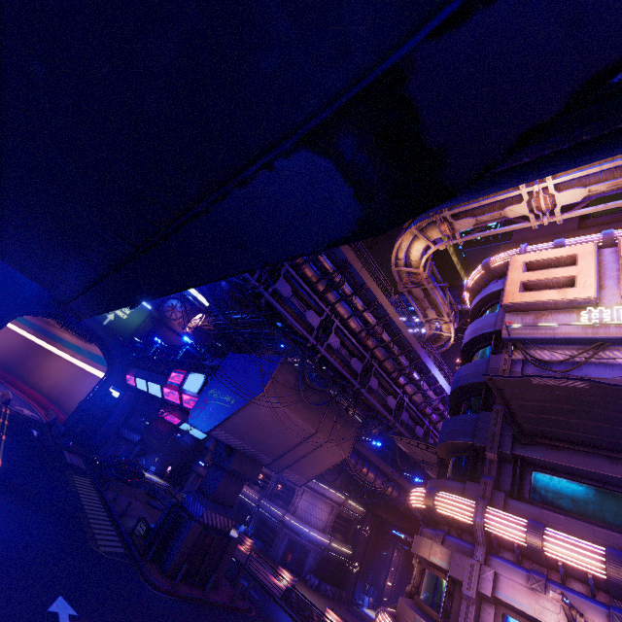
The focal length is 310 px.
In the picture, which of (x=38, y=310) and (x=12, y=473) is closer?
(x=12, y=473)

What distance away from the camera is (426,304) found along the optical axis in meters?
26.3

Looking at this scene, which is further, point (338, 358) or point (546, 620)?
point (338, 358)

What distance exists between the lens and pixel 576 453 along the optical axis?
11070 mm

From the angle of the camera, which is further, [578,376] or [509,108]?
[578,376]

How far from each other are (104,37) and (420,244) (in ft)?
76.8

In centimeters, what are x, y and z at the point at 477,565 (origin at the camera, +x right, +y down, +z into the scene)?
(564, 859, 1052)

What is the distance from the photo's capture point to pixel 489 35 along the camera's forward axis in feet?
0.97

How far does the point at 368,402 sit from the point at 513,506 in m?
11.9

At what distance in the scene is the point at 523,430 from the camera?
12.1 metres

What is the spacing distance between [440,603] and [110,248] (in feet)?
52.3

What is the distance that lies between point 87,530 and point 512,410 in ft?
78.1

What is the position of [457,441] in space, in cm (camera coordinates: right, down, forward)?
(659, 589, 1402)

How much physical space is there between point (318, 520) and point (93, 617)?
2856cm

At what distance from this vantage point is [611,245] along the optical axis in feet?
48.3

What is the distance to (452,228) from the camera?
19.9 m

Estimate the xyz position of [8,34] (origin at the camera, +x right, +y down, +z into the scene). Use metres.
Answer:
(-0.51, -0.46, 0.52)

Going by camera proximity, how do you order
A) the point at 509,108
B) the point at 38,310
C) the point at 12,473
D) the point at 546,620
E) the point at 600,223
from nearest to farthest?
the point at 509,108
the point at 546,620
the point at 600,223
the point at 12,473
the point at 38,310

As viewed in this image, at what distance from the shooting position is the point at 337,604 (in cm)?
3172

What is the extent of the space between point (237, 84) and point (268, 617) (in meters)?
28.7

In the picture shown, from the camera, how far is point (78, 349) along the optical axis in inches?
2148

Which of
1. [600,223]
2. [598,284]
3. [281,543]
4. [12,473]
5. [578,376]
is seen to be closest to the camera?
[578,376]

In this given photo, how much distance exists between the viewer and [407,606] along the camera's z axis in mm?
11695
